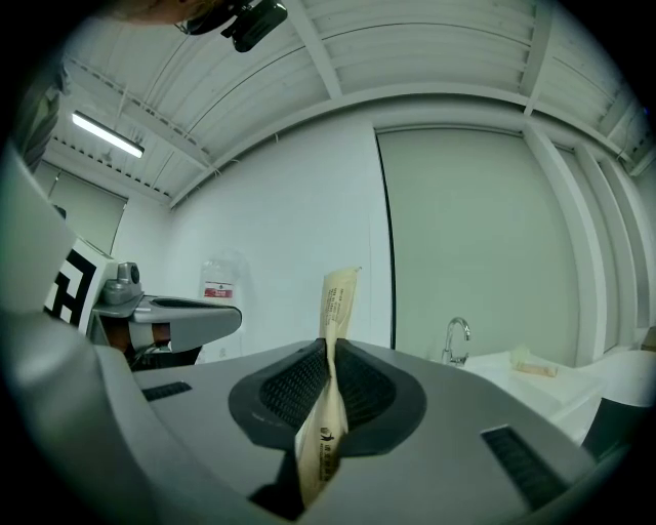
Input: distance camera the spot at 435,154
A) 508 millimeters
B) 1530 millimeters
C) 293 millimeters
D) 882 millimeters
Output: D
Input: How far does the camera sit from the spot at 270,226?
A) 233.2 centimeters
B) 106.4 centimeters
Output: B
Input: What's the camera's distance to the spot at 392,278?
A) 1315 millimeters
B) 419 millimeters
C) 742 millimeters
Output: C
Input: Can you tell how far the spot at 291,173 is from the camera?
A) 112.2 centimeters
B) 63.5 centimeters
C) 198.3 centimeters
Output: A
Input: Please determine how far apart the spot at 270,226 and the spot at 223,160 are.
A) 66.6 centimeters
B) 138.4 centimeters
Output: B
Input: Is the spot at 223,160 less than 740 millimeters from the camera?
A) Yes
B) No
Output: B
